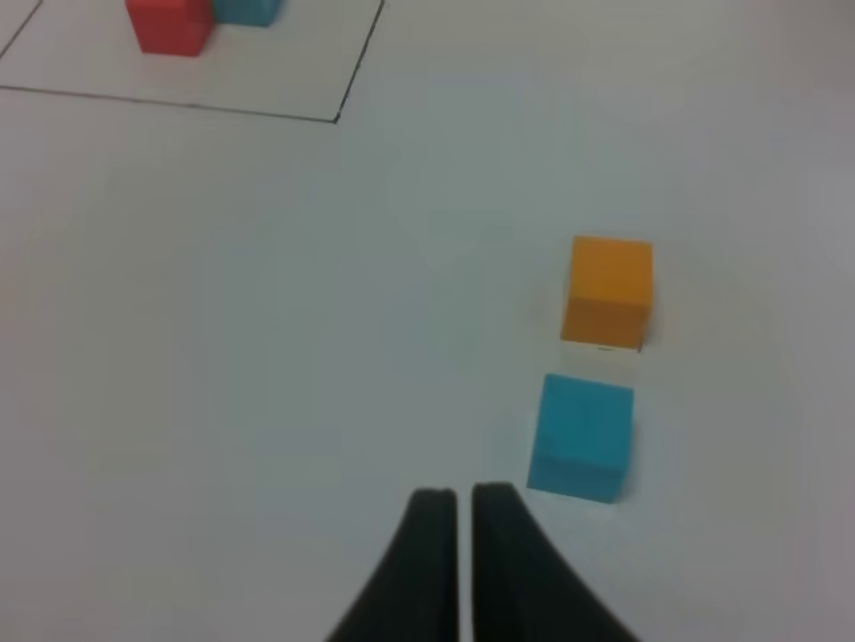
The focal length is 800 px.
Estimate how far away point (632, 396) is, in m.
0.363
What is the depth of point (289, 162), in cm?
50.2
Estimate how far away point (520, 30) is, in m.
0.579
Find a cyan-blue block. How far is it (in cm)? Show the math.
Location: (583, 440)
Edges: (574, 495), (593, 383)
Size in pixels = √((593 − 574)² + (495 − 383)²) = 114 px
Real size ≈ 5.2 cm
Depth = focal length × real size ÷ size in pixels = 800 × 5.2 ÷ 114 = 36.5 cm
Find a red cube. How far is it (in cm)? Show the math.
Location: (174, 27)
Edges: (134, 28), (213, 28)
Size in pixels = 213 − 134 = 79 px
Real size ≈ 5.2 cm
Depth = focal length × real size ÷ size in pixels = 800 × 5.2 ÷ 79 = 52.7 cm
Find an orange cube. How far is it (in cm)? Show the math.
Location: (609, 300)
Edges: (603, 343), (616, 240)
Size in pixels = √((616 − 603)² + (343 − 240)²) = 104 px
Real size ≈ 5.4 cm
Depth = focal length × real size ÷ size in pixels = 800 × 5.4 ÷ 104 = 41.5 cm
